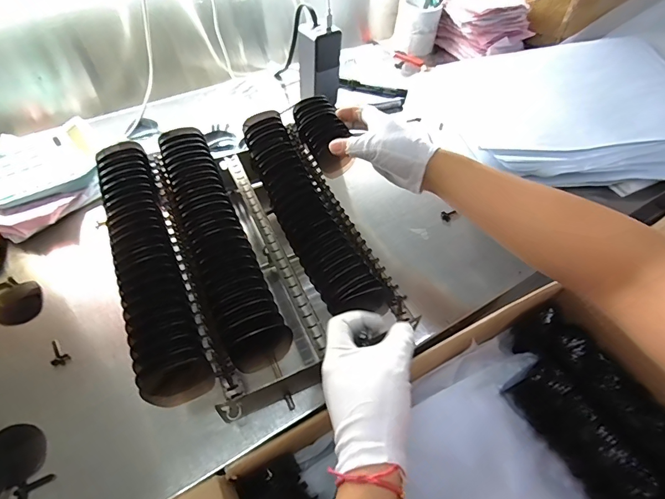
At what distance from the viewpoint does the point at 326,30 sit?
0.59 m

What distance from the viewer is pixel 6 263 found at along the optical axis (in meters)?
0.48

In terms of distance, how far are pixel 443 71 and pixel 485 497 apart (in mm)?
709

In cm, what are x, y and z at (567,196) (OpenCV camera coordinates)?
(20.8, -4.7, 33.8)

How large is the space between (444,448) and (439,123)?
500 mm

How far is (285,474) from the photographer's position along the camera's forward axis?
34.6 centimetres

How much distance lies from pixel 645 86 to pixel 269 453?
78.9 cm

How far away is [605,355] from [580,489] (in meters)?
0.14

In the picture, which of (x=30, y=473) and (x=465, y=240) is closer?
(x=30, y=473)

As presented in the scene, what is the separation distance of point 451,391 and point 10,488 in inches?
16.61

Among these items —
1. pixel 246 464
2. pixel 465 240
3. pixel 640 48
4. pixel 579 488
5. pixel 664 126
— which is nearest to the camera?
pixel 246 464

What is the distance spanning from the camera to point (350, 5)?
0.83 meters

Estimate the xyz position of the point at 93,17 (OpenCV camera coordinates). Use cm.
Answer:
(-47.6, -46.2, 76.0)

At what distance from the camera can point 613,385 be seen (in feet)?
1.31

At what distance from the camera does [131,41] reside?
679mm

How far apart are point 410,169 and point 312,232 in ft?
0.41

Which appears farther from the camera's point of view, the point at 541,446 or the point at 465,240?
the point at 465,240

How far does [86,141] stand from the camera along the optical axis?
55.7 centimetres

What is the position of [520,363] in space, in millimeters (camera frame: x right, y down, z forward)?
(221, 134, 447)

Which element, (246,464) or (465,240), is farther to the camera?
(465,240)

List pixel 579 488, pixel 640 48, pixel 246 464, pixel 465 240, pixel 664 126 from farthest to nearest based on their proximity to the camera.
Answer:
pixel 640 48 → pixel 664 126 → pixel 465 240 → pixel 579 488 → pixel 246 464

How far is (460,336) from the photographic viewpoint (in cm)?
40.5

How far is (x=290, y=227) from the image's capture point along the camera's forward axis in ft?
1.36
